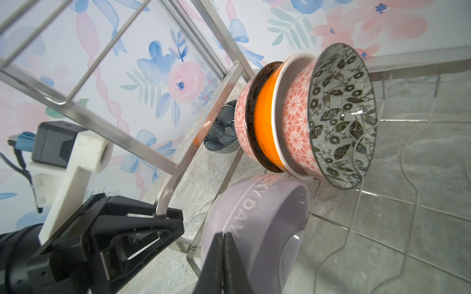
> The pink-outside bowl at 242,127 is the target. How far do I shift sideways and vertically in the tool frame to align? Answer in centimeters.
right: 2.2, up: 2.8
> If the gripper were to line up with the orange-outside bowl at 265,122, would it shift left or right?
right
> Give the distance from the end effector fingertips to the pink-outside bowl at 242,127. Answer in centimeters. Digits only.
10.3
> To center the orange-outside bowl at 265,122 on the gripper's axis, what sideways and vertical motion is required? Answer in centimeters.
right: 4.0, up: 4.0
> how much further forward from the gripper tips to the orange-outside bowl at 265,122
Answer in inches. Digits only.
3.1
